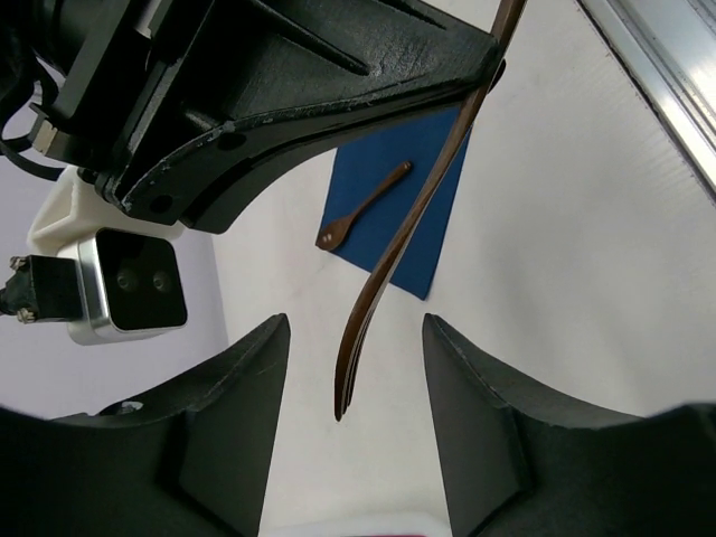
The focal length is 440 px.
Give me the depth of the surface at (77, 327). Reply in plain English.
The surface at (77, 327) sits about 0.16 metres away.

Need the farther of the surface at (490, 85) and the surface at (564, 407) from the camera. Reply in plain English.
The surface at (490, 85) is the more distant one.

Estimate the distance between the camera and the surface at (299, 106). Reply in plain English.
0.13 metres, roughly.

